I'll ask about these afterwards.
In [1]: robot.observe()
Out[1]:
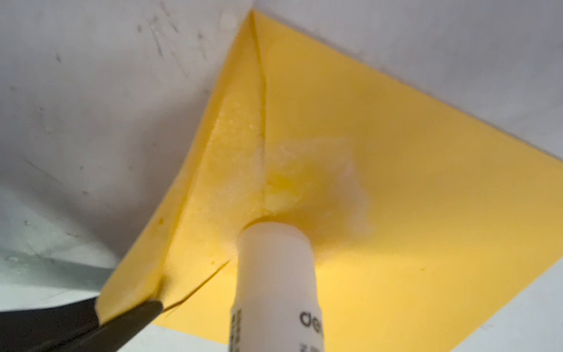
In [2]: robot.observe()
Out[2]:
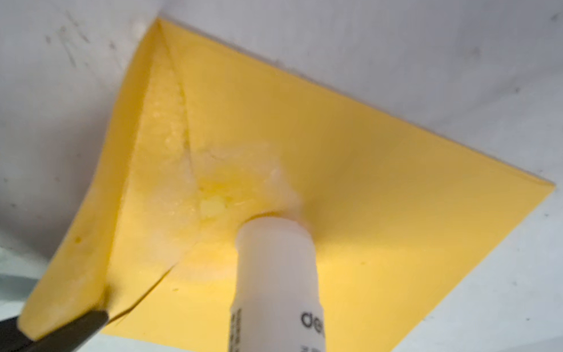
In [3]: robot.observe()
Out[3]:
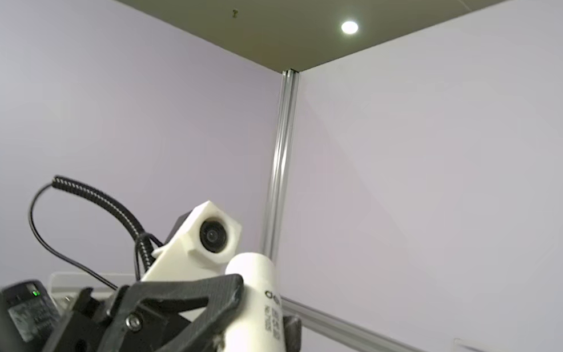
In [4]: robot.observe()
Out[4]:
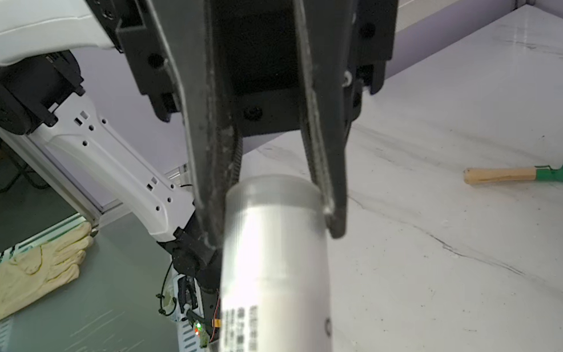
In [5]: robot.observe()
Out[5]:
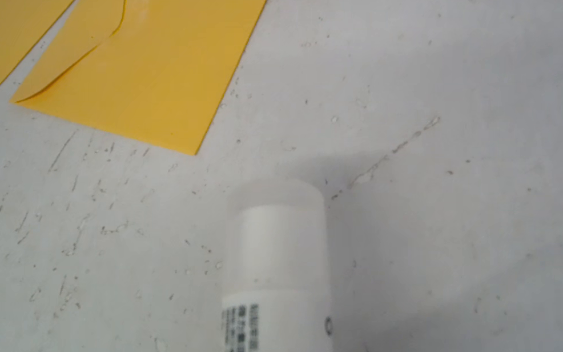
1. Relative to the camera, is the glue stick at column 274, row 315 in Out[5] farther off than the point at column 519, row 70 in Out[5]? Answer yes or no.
no
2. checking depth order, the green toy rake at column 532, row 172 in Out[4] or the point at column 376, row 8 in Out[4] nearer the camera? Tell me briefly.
The point at column 376, row 8 in Out[4].
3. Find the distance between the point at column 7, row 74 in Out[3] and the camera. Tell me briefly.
Roughly 26.1 inches.
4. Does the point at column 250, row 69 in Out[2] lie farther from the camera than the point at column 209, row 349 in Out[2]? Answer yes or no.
no
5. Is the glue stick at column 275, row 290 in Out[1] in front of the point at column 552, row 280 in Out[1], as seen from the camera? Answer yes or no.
yes
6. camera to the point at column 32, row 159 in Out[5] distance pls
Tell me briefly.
About 6.9 inches from the camera.
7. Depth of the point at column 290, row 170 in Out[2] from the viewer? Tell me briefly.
4.1 inches or so.
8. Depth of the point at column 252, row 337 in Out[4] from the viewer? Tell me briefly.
Somewhere near 3.0 inches.
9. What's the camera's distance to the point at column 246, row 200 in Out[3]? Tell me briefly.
About 37.7 inches from the camera.
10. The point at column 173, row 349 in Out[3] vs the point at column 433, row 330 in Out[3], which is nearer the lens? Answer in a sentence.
The closer one is the point at column 173, row 349 in Out[3].
